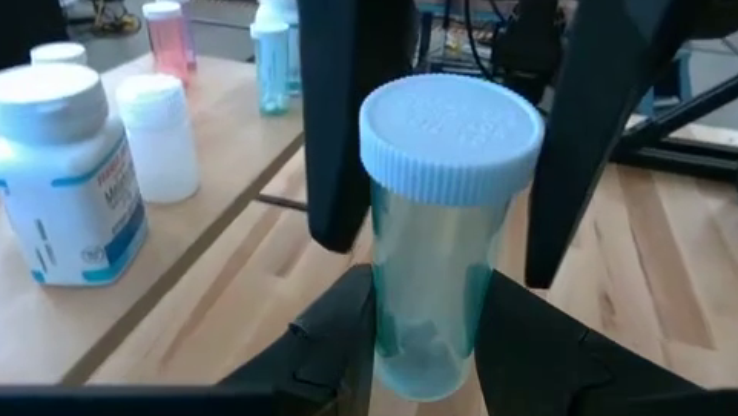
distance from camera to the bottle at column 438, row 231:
8 cm.
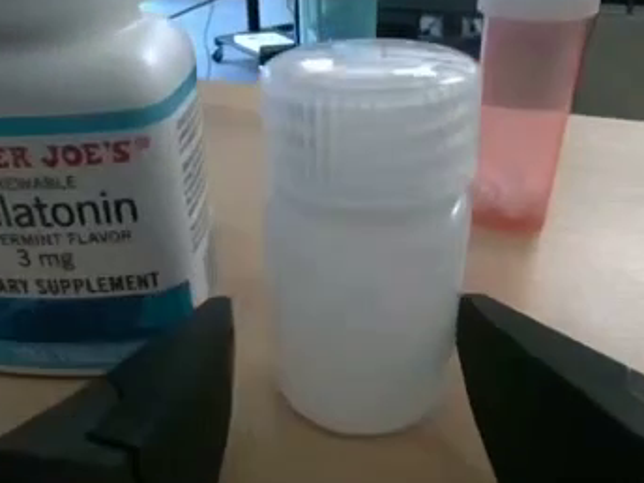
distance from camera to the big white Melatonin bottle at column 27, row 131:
9 cm.
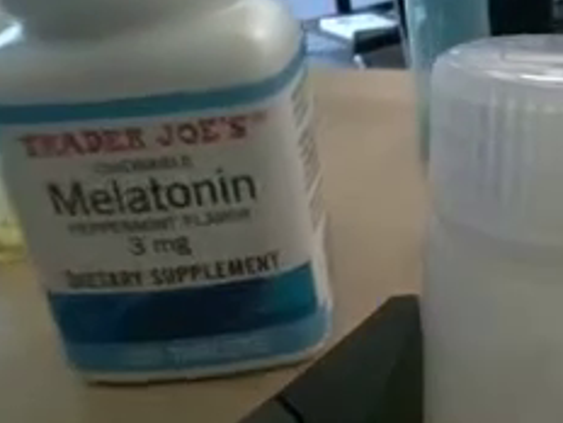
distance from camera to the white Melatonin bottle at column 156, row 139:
13 cm.
